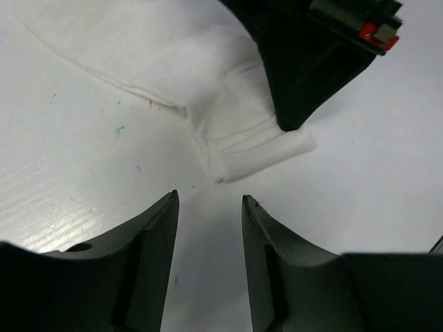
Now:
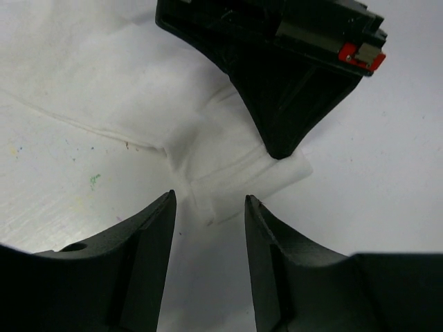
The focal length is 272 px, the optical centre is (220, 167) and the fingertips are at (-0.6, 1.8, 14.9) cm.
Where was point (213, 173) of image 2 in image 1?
[227, 137]
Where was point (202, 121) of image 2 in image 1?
[221, 89]
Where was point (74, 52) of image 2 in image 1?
[110, 13]
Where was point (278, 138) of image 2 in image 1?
[290, 111]
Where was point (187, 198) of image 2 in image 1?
[201, 156]
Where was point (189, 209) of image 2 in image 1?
[202, 167]
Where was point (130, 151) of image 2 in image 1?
[153, 109]
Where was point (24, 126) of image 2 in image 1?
[59, 76]
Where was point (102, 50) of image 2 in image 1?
[135, 13]
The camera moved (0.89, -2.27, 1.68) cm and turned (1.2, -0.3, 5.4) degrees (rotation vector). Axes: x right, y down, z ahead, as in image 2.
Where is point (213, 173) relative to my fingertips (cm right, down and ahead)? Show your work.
In image 1: (227, 137)
Lens distortion: small
Corrected for the turn = (227, 137) rotated by (-1.2, 0.3, -5.4) degrees = (226, 142)
Parallax in y = 142 − 173 = -31 px
Pixels from centre = 142 − 167 = -25 px
Depth = (focal length × move down − pixels from centre × move ahead) ÷ parallax = (272 × (-2.27) − (-25) × 1.68) ÷ (-31) = (-617.44 − (-42)) ÷ (-31) = -575.44 ÷ (-31) = 18.6 cm
Right of the camera = (x − centre x) × depth ÷ focal length = (213 − 220) × 18.6 ÷ 272 = -0.5 cm
Down from the camera = (y − centre y) × depth ÷ focal length = (173 − 167) × 18.6 ÷ 272 = 0.4 cm
From the fingertips = (right, down, depth) − fingertips = (-0.5, 0.4, 18.6) − (-0.6, 1.8, 14.9) = (0.1, -1.4, 3.7) cm
Between the fingers? no
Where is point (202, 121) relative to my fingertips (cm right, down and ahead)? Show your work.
In image 1: (221, 89)
Lens distortion: small
Corrected for the turn = (221, 89) rotated by (-1.2, 0.3, -5.4) degrees = (215, 95)
Parallax in y = 95 − 121 = -26 px
Pixels from centre = 95 − 167 = -72 px
Depth = (focal length × move down − pixels from centre × move ahead) ÷ parallax = (272 × (-2.27) − (-72) × 1.68) ÷ (-26) = (-617.44 − (-120.96)) ÷ (-26) = -496.48 ÷ (-26) = 19.1 cm
Right of the camera = (x − centre x) × depth ÷ focal length = (202 − 220) × 19.1 ÷ 272 = -1.3 cm
Down from the camera = (y − centre y) × depth ÷ focal length = (121 − 167) × 19.1 ÷ 272 = -3.2 cm
From the fingertips = (right, down, depth) − fingertips = (-1.3, -3.2, 19.1) − (-0.6, 1.8, 14.9) = (-0.7, -5.0, 4.2) cm
Between the fingers? no
